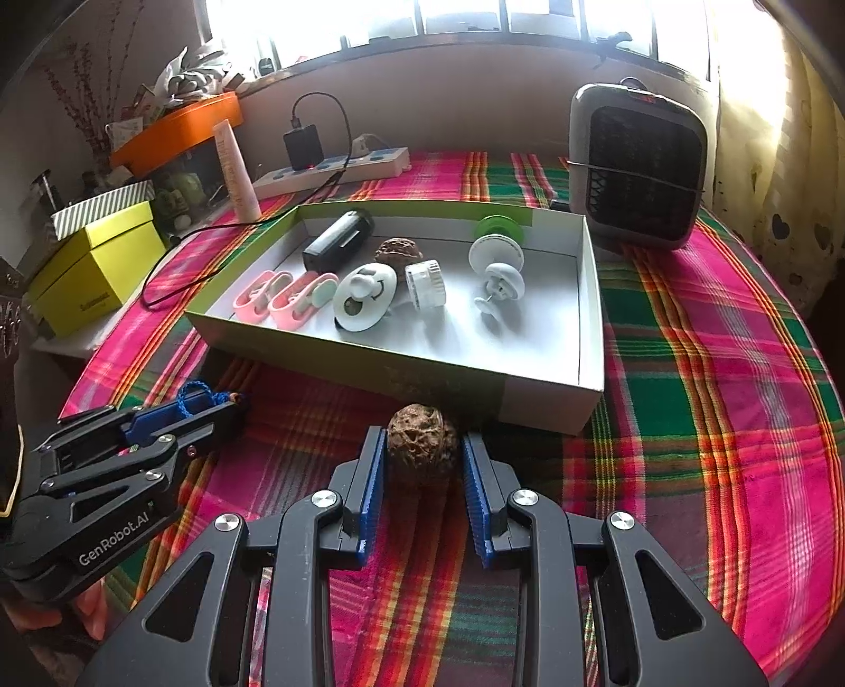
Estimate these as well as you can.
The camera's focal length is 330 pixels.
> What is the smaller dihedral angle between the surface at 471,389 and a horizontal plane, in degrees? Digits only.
89
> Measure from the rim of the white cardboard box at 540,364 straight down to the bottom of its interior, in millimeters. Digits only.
34
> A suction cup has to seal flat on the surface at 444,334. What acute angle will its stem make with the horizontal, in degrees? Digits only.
90
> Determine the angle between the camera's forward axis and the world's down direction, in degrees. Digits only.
43
